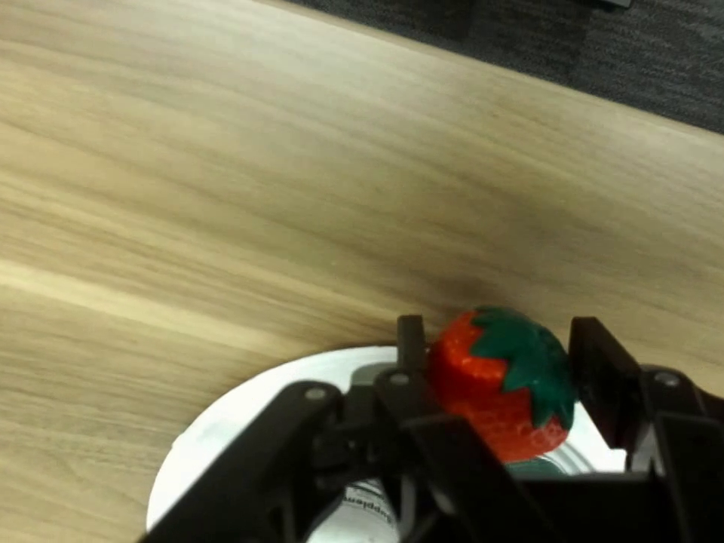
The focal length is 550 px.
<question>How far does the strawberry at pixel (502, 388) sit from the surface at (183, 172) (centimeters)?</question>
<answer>~13.8 centimetres.</answer>
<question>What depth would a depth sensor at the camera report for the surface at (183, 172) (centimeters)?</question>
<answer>~20.7 centimetres.</answer>
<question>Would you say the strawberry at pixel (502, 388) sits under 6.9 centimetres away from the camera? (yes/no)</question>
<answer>No.</answer>
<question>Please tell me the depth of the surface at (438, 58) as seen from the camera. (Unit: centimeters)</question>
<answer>~18.6 centimetres.</answer>
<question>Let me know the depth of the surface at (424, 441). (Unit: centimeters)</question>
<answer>~9.4 centimetres.</answer>
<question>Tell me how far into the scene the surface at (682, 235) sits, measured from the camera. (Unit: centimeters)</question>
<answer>~19.6 centimetres.</answer>
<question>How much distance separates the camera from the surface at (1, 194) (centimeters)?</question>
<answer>~21.7 centimetres.</answer>
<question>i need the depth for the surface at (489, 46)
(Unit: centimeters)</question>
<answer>~118.3 centimetres.</answer>
